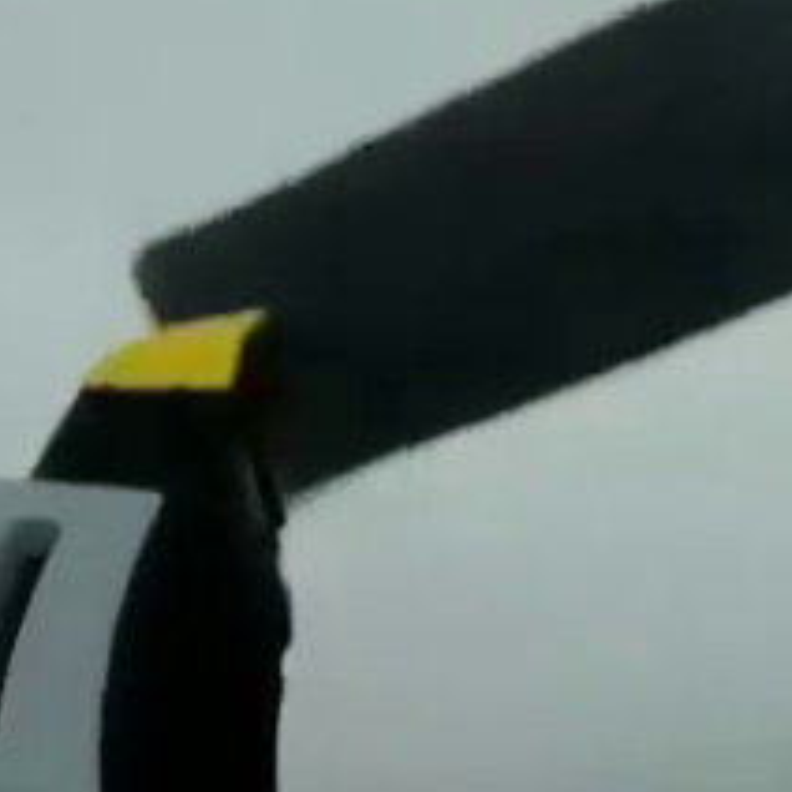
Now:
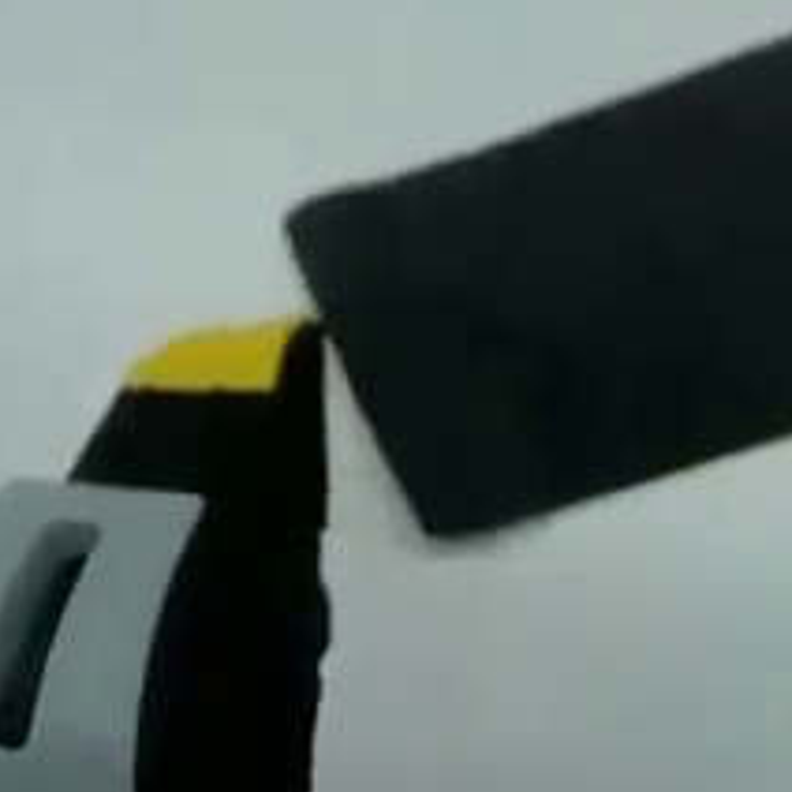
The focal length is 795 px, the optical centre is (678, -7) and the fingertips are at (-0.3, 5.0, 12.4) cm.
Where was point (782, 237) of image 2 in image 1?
[536, 231]
